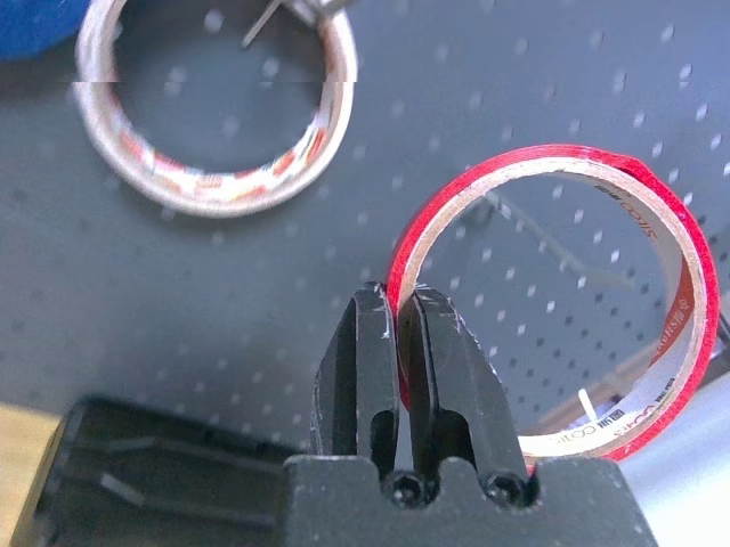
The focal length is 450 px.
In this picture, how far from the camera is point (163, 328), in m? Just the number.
0.242
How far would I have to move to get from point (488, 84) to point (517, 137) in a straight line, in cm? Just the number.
3.2
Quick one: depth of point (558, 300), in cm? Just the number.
29.6
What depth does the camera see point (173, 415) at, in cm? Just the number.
27.8
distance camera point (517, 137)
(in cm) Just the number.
22.0
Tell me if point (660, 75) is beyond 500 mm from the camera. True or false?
False.
